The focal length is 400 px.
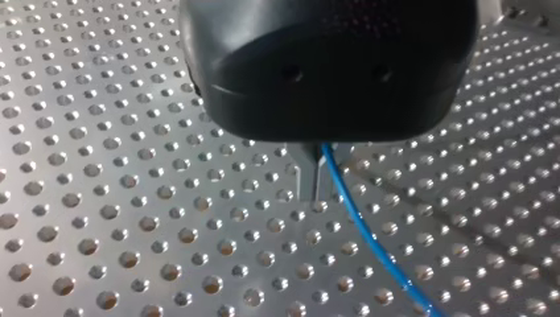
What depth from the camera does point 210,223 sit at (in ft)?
0.675

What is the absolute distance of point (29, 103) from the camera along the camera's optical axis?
0.763 ft

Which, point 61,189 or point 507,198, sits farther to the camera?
point 507,198

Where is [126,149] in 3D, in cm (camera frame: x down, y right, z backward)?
(-1.2, -8.8, -22.4)

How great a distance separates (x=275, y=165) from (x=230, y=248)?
5.9 cm

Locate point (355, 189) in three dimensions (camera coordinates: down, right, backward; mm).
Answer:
(11, 42, -235)

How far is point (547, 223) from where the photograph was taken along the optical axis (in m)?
0.242

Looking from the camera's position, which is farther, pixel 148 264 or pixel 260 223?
pixel 260 223

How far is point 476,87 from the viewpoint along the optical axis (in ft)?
1.028

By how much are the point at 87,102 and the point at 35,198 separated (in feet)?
0.228

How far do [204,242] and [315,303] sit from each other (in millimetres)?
61

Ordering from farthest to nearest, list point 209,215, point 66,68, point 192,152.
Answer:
point 66,68 → point 192,152 → point 209,215

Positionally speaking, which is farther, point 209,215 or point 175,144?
point 175,144

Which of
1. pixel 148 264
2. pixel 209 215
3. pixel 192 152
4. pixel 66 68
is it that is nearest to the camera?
pixel 148 264

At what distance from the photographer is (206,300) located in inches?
7.17

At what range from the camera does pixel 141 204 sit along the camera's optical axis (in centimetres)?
20.9

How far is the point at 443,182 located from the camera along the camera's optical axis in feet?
0.817

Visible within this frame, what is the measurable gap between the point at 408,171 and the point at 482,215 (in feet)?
0.162

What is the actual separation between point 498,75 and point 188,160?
26.4cm

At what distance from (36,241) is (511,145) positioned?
294 millimetres

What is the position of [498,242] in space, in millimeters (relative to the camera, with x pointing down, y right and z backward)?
(40, 121, -228)

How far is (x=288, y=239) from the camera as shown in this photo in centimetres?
20.8

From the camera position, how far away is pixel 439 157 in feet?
0.859
